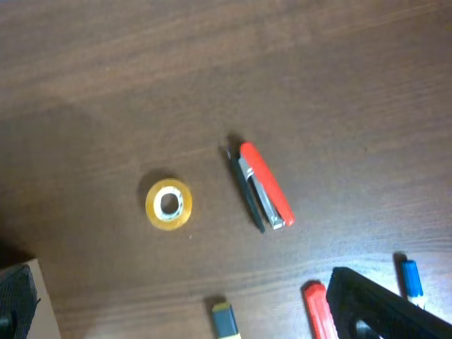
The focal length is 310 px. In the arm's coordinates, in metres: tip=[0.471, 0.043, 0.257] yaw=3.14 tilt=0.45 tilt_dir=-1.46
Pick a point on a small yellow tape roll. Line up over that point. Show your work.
Small yellow tape roll: at (169, 204)
Spot straight below the gripper: (197, 202)
Gap right in the picture ≈ -0.034 m
Gap up in the picture ≈ -0.003 m
Picture right, in the arm's axes = (cos(yaw), sin(yaw)) = (cos(3.14), sin(3.14)) = (-1.000, 0.002)
Picture up, in the arm's axes = (-sin(yaw), cos(yaw)) = (-0.002, -1.000)
Move = gap right · picture right + gap up · picture up = -0.034 · (-1.000, 0.002) + (-0.003) · (-0.002, -1.000) = (0.034, 0.003) m
Target = tip + move = (0.471, 0.043) + (0.034, 0.003) = (0.505, 0.046) m
Distance to move = √(0.034² + 0.003²) = 0.034 m
Already lined up (within 0.02 m)? 0.034 ≥ 0.02, so no
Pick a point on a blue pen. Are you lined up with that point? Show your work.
Blue pen: at (410, 279)
Spot straight below the gripper: (197, 202)
Gap right in the picture ≈ 0.235 m
Gap up in the picture ≈ -0.082 m
Picture right, in the arm's axes = (cos(yaw), sin(yaw)) = (cos(3.14), sin(3.14)) = (-1.000, 0.002)
Picture up, in the arm's axes = (-sin(yaw), cos(yaw)) = (-0.002, -1.000)
Move = gap right · picture right + gap up · picture up = 0.235 · (-1.000, 0.002) + (-0.082) · (-0.002, -1.000) = (-0.235, 0.082) m
Target = tip + move = (0.471, 0.043) + (-0.235, 0.082) = (0.236, 0.125) m
Distance to move = √((-0.235)² + 0.082²) = 0.249 m
Lined up (within 0.02 m)? 0.249 ≥ 0.02, so no
